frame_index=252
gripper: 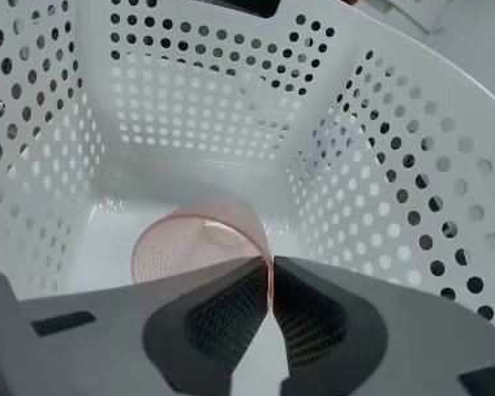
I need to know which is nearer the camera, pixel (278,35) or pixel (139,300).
pixel (139,300)
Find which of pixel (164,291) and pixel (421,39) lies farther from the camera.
pixel (421,39)
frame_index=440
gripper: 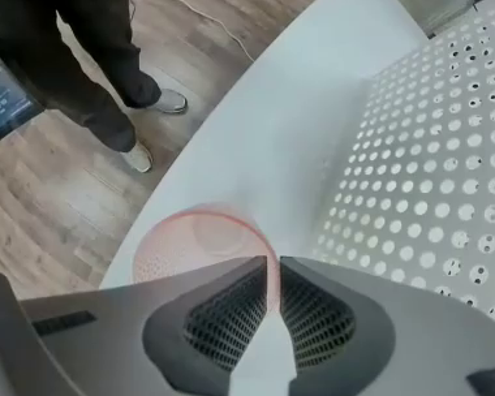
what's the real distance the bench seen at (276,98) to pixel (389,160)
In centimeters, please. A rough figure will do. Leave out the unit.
15
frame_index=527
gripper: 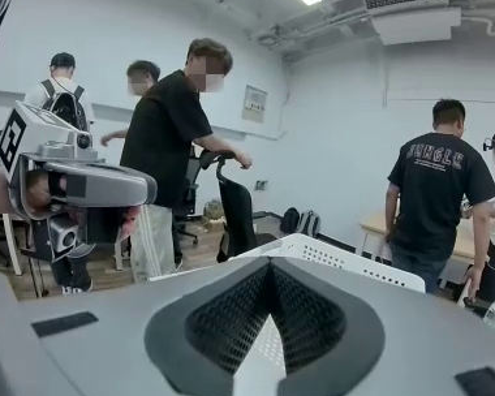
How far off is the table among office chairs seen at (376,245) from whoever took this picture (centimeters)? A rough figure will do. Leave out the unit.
243
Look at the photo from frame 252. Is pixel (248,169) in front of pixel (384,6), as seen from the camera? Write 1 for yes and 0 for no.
1
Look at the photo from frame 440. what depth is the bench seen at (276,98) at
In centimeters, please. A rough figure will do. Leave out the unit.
22
